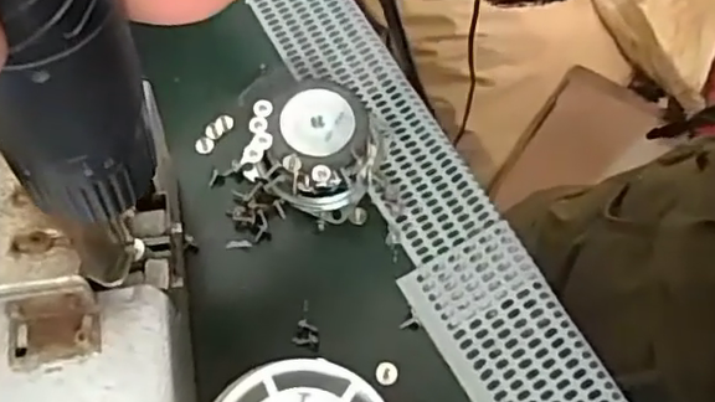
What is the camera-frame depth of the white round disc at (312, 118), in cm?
30.8
